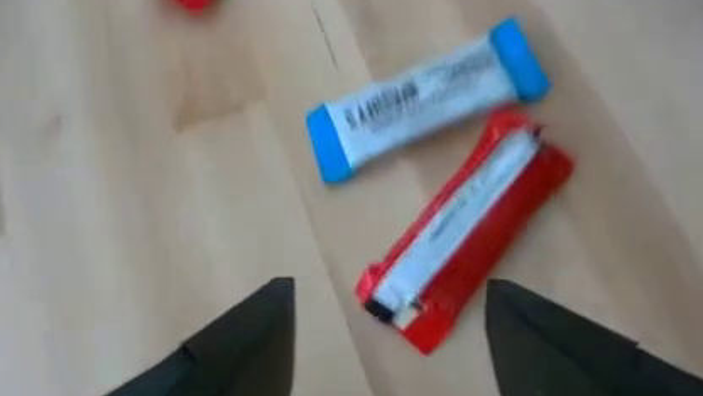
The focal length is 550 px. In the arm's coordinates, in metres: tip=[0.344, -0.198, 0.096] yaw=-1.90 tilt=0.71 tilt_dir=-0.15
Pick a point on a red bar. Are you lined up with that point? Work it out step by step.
Red bar: at (465, 236)
Going straight down, the gripper lands at: (412, 348)
Error right in the image: about 0.021 m
Error up in the image: about 0.037 m
Image right, in the arm's axes = (cos(yaw), sin(yaw)) = (cos(-1.90), sin(-1.90)) = (-0.323, -0.946)
Image up, in the arm's axes = (-sin(yaw), cos(yaw)) = (0.946, -0.323)
Move = error right * image right + error up * image up = 0.021 * (-0.323, -0.946) + 0.037 * (0.946, -0.323) = (0.028, -0.032) m
New position = tip + move = (0.344, -0.198) + (0.028, -0.032) = (0.372, -0.230) m
Distance to move = sqrt(0.028^2 + (-0.032)^2) = 0.043 m
Lined up (within 0.02 m)? 0.043 >= 0.02, so no
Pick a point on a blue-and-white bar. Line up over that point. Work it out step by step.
Blue-and-white bar: at (423, 97)
Going straight down, the gripper lands at: (412, 348)
Error right in the image: about 0.009 m
Error up in the image: about 0.094 m
Image right, in the arm's axes = (cos(yaw), sin(yaw)) = (cos(-1.90), sin(-1.90)) = (-0.323, -0.946)
Image up, in the arm's axes = (-sin(yaw), cos(yaw)) = (0.946, -0.323)
Move = error right * image right + error up * image up = 0.009 * (-0.323, -0.946) + 0.094 * (0.946, -0.323) = (0.086, -0.039) m
New position = tip + move = (0.344, -0.198) + (0.086, -0.039) = (0.430, -0.237) m
Distance to move = sqrt(0.086^2 + (-0.039)^2) = 0.094 m
Lined up before moving (within 0.02 m)? 0.094 >= 0.02, so no
